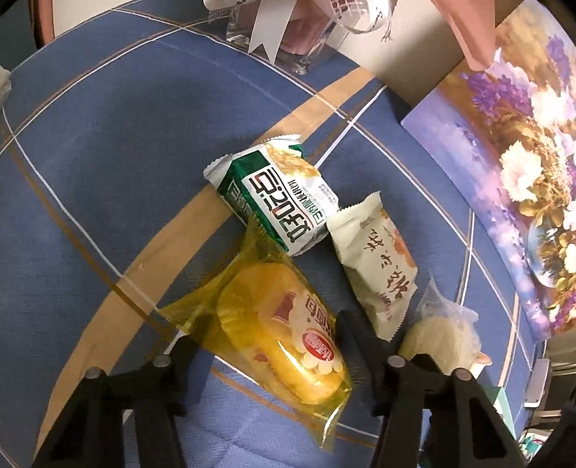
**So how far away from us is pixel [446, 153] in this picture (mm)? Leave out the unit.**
240

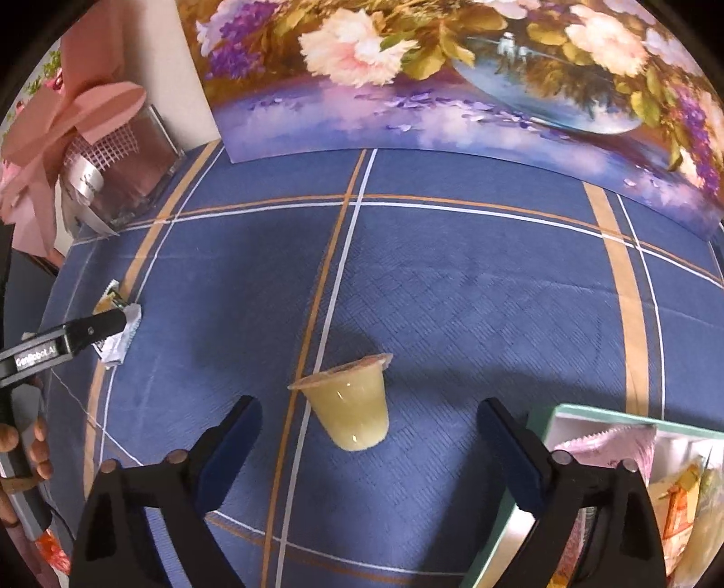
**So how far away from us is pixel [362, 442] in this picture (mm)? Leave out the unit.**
110

